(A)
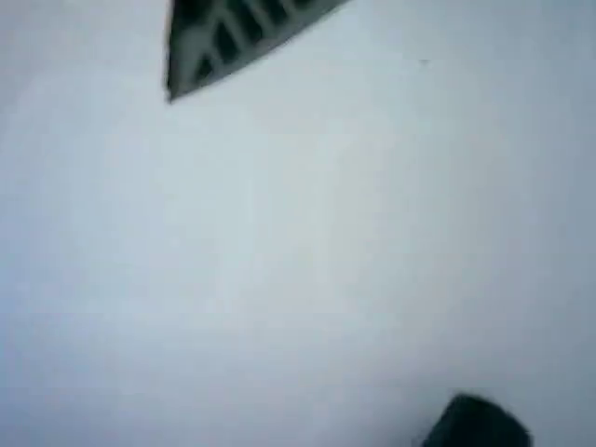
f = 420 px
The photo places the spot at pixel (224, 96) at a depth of 20.3 centimetres.
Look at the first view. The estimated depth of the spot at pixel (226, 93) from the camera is 20.2 centimetres.
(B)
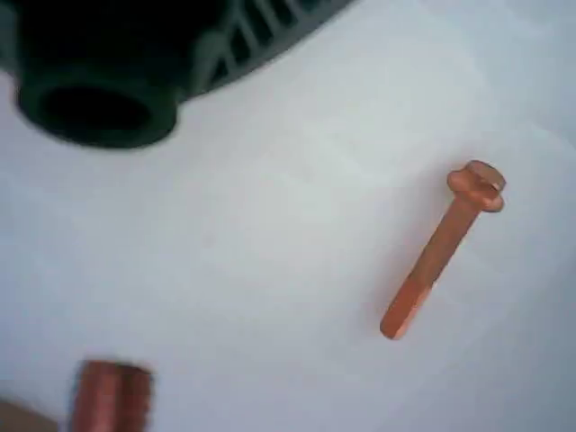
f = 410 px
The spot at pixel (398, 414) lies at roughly 20.6 centimetres from the camera.
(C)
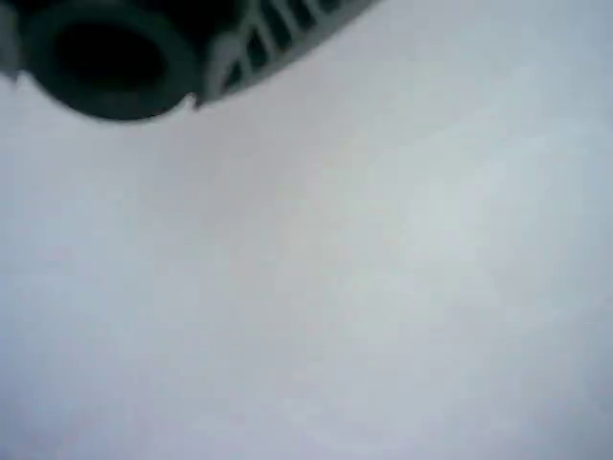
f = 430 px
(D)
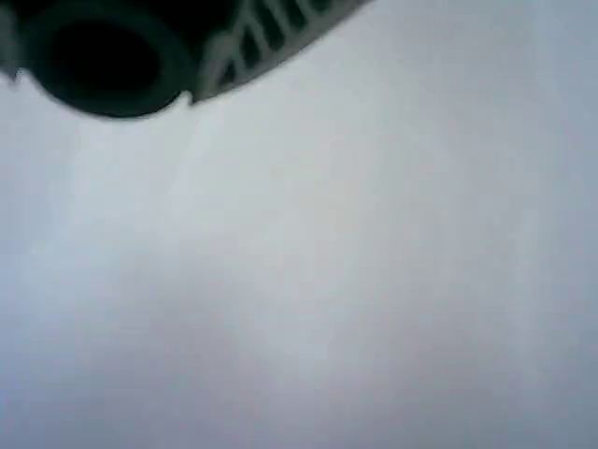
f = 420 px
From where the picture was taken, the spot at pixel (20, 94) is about 18.1 centimetres away.
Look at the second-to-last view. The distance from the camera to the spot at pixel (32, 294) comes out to 25.6 centimetres.
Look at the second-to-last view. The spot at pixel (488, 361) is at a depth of 24.8 centimetres.
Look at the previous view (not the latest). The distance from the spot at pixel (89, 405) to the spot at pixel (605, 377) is 28.5 centimetres.
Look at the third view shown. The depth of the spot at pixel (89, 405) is 22.8 centimetres.
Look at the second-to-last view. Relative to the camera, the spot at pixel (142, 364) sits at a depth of 24.0 centimetres.
